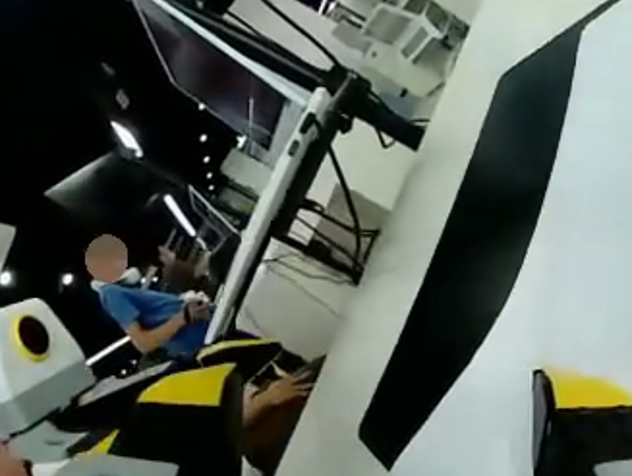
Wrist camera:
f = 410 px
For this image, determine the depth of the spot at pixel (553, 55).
Roughly 24 cm
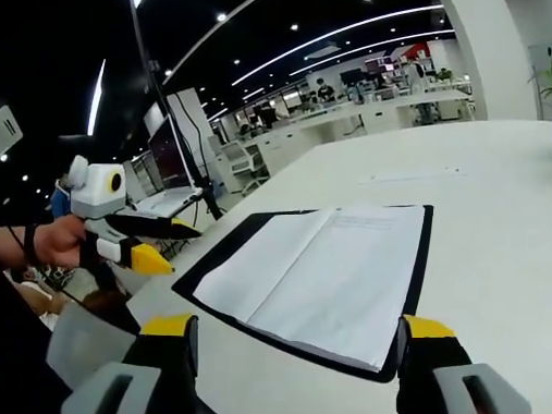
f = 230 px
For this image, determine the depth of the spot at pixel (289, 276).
Roughly 34 cm
